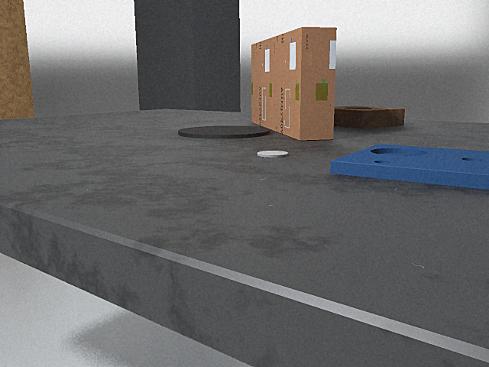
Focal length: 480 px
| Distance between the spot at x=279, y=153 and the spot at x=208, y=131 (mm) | 169 mm |
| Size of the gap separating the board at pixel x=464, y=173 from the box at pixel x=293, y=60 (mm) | 96 mm |
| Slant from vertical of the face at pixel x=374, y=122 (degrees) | 0° |
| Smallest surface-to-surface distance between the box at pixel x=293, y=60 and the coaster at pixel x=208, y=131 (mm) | 8 mm |
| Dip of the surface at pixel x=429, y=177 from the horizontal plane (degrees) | 90° |
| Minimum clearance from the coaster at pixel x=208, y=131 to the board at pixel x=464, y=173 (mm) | 155 mm |
